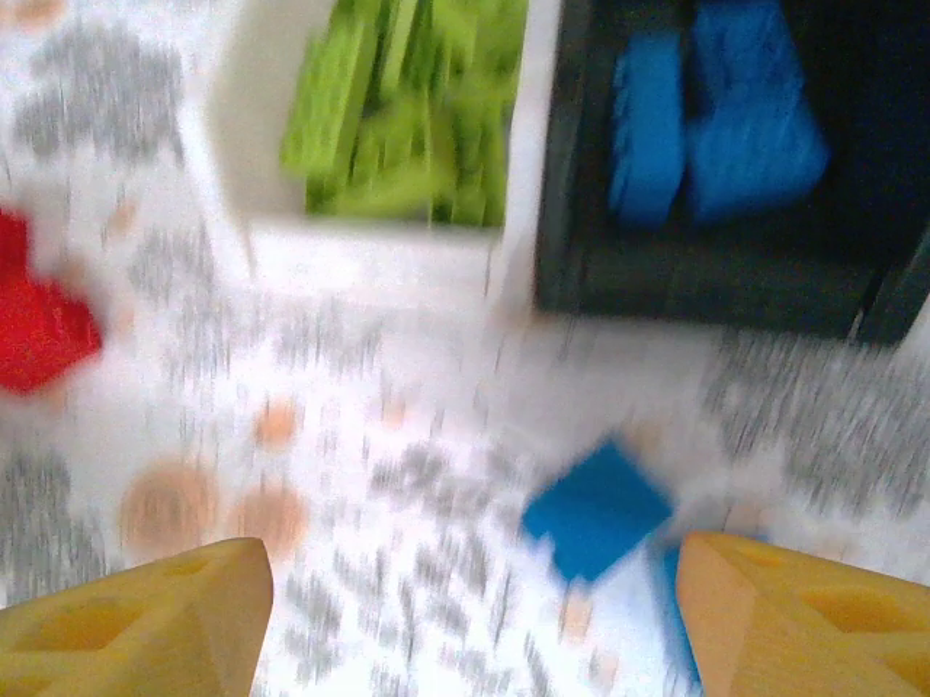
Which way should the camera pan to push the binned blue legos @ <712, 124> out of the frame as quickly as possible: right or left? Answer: Left
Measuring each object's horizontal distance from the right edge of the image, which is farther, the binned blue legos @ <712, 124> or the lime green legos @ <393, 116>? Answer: The lime green legos
